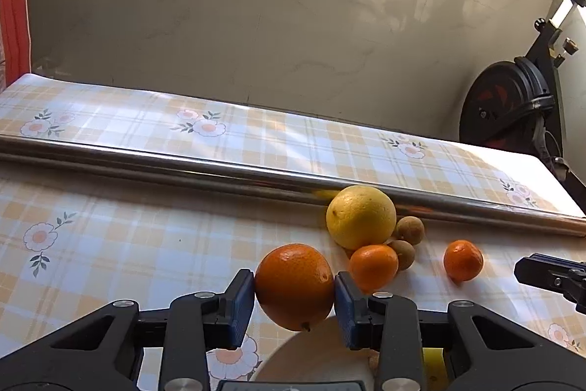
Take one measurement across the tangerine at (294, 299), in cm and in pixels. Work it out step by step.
Real size ~ 3.5 cm
Opposite edges: (291, 244), (296, 330)
Apparent size = sqrt((296 - 291)**2 + (330 - 244)**2) = 86 px
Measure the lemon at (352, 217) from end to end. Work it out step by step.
Real size ~ 5.8 cm
Opposite edges: (326, 224), (394, 208)
Apparent size = sqrt((394 - 326)**2 + (224 - 208)**2) = 70 px
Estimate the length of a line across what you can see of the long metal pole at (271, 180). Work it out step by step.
Real size ~ 2.7 cm
Opposite edges: (269, 198), (273, 168)
Apparent size = sqrt((273 - 269)**2 + (198 - 168)**2) = 30 px
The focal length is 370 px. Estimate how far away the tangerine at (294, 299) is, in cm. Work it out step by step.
Distance = focal length * real size / apparent size = 370 * 3.5 / 86 = 15.1 cm
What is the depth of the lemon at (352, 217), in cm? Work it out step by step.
Distance = focal length * real size / apparent size = 370 * 5.8 / 70 = 30.7 cm
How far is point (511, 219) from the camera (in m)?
0.379
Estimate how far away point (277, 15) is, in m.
1.280
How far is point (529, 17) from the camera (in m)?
1.267
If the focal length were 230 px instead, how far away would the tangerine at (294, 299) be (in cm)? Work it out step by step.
Distance = focal length * real size / apparent size = 230 * 3.5 / 86 = 9.4 cm
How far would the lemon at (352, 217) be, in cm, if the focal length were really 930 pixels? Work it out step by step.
Distance = focal length * real size / apparent size = 930 * 5.8 / 70 = 77.1 cm
